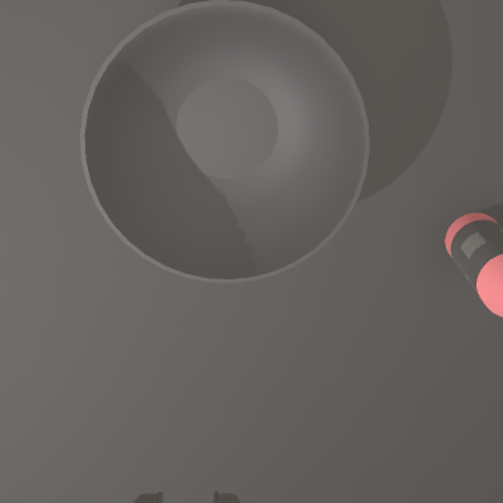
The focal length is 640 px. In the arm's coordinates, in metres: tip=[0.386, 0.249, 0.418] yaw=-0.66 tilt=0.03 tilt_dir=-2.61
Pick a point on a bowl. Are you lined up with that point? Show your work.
Bowl: at (224, 141)
Where the gripper would land: (227, 122)
Offset right in the image ≈ -0.002 m
Offset up in the image ≈ -0.013 m
Image right, in the arm's axes = (cos(yaw), sin(yaw)) = (cos(-0.66), sin(-0.66)) = (0.790, -0.613)
Image up, in the arm's axes = (-sin(yaw), cos(yaw)) = (0.613, 0.790)
Move = offset right * image right + offset up * image up = -0.002 * (0.790, -0.613) + (-0.013) * (0.613, 0.790) = (-0.010, -0.009) m
New position = tip + move = (0.386, 0.249) + (-0.010, -0.009) = (0.376, 0.240) m
Length of the move = sqrt((-0.010)^2 + (-0.009)^2) = 0.013 m
Lined up (within 0.02 m)? 0.013 < 0.02, so yes
